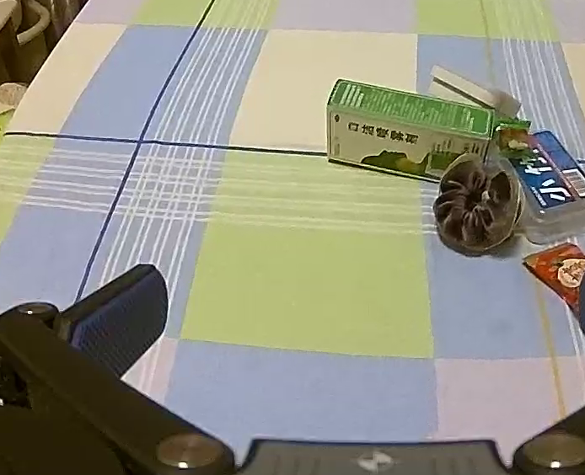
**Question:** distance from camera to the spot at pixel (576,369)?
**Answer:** 13.3 inches

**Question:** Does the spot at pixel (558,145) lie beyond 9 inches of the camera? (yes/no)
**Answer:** Yes

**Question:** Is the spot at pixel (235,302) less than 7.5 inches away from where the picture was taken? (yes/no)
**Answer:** No

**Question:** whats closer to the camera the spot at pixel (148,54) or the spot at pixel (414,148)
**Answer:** The spot at pixel (414,148)

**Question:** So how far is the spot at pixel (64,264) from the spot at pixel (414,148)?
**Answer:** 10.0 inches

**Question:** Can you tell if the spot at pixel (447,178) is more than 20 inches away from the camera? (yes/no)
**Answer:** No

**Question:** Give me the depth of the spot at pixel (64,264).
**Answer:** 16.1 inches

